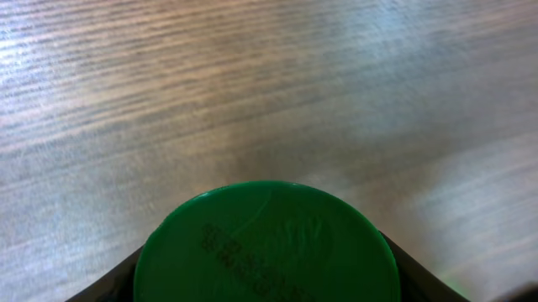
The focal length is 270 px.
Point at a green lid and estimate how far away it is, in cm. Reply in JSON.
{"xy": [267, 247], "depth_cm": 7.5}
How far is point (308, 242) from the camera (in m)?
0.08
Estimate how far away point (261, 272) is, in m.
0.07
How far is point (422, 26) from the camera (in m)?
0.15
